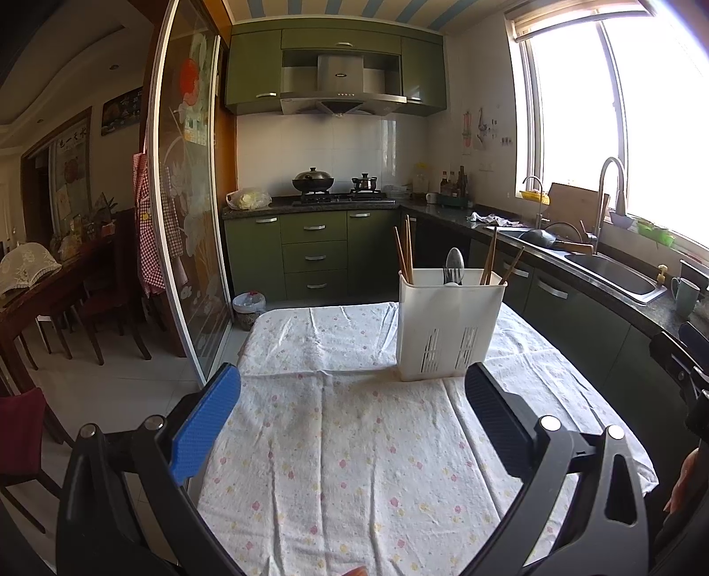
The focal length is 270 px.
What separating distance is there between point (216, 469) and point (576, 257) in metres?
1.18

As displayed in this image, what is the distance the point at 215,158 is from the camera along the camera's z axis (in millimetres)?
1558

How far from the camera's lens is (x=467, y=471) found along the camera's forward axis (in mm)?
237

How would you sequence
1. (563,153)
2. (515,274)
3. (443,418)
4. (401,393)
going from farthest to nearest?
1. (563,153)
2. (515,274)
3. (401,393)
4. (443,418)

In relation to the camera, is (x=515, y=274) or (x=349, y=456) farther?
(x=515, y=274)

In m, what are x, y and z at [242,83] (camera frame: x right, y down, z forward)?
(-0.813, -1.527, 1.465)

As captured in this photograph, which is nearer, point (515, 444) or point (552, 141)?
point (515, 444)

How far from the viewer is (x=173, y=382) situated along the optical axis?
126.9 centimetres

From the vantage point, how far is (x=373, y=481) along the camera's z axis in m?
0.24

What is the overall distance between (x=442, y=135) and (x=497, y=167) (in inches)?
29.38

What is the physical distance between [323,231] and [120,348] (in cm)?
182.2

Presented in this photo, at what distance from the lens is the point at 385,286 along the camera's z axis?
7.134ft

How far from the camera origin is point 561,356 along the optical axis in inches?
15.74

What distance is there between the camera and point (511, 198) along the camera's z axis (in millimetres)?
1464

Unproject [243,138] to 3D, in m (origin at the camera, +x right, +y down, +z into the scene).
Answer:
(-0.937, -1.307, 1.958)

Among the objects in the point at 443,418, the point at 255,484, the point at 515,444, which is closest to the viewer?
the point at 515,444

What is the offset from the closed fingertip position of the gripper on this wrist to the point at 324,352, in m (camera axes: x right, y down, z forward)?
(-0.047, 0.072, 0.327)

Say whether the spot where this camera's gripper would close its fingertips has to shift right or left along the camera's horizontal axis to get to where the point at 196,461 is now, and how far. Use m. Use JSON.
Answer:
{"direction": "left", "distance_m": 0.051}

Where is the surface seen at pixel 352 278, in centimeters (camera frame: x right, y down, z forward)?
(0.6, -8.8, 208.9)

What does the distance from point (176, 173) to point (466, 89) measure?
2.06 m

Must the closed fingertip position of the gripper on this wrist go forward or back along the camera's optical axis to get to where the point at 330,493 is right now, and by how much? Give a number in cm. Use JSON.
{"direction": "forward", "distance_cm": 9.4}

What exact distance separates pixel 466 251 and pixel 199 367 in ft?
4.53

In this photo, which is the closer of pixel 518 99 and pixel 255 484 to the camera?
pixel 255 484

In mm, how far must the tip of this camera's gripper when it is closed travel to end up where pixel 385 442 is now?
218

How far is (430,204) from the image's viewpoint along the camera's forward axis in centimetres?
199.8

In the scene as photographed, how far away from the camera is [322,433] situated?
300 mm

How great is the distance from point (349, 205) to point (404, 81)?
1156 mm
